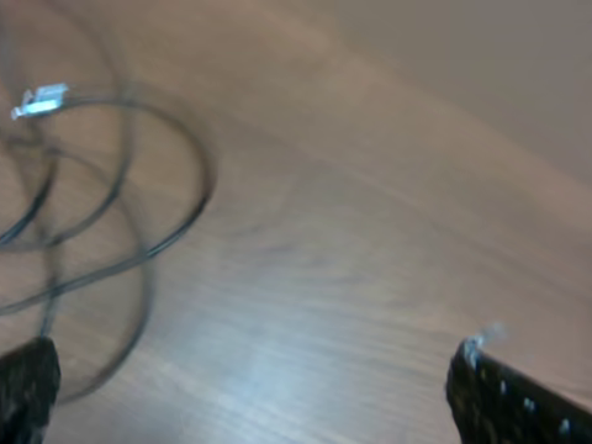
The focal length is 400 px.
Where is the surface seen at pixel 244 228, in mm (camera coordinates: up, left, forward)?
(-5, 41, 315)

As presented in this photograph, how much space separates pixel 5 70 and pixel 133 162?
0.12 metres

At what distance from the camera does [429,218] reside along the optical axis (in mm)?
390

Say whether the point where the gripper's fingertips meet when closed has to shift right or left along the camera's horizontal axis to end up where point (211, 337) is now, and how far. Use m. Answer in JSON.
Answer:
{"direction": "left", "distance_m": 0.049}

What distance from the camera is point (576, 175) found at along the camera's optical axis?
0.50 metres

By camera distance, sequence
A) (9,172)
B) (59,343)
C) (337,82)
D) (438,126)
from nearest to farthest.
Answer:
(59,343), (9,172), (337,82), (438,126)

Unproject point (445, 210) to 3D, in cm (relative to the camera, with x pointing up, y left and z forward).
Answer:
(1.1, -14.4, 40.3)

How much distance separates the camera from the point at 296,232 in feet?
1.08

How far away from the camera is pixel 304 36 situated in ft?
1.43

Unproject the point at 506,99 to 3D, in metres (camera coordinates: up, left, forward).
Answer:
(0.133, -0.226, 0.455)

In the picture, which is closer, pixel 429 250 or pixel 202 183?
pixel 202 183

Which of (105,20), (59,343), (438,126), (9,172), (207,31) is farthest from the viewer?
(438,126)

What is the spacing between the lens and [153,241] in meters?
0.28

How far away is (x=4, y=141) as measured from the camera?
27.1 cm

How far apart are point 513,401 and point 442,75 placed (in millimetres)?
440

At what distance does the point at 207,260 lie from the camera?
293mm

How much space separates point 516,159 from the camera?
47.6cm

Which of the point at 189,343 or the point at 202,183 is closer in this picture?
the point at 189,343

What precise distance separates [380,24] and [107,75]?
279 millimetres

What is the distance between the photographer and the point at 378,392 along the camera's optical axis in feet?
0.98

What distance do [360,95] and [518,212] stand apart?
206 mm

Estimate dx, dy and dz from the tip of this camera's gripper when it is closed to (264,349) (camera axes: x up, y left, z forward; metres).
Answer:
(-0.056, 0.013, 0.187)

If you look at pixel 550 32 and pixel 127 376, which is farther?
pixel 550 32

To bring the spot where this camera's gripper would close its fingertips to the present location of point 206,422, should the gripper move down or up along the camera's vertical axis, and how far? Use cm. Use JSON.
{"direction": "down", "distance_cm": 9.3}

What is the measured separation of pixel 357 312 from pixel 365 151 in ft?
0.53

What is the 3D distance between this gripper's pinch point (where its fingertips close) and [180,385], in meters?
0.18

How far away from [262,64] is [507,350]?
1.127ft
